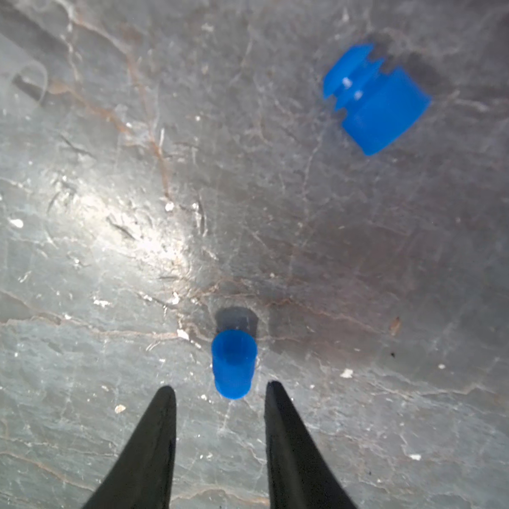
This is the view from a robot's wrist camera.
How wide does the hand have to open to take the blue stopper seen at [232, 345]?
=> Best guess: 15 mm.
